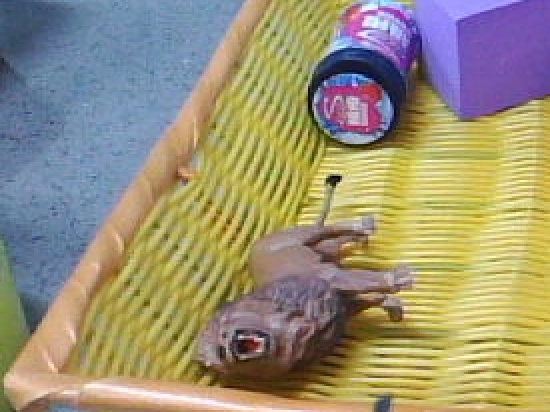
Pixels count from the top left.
Query: Range to the point at column 219, row 405? Use millimetres.
Result: roughly 270 mm
Query: Is it the point at column 7, row 301 or the point at column 73, row 327 that's farther from the camera?
Result: the point at column 7, row 301
Query: Please compute the straight-line distance between the point at column 393, row 291 and the point at column 17, row 369. Use millimetres.
Result: roughly 134 mm
Query: Need depth of the point at column 225, row 107 from the camera. Use millimetres.
Result: roughly 454 mm
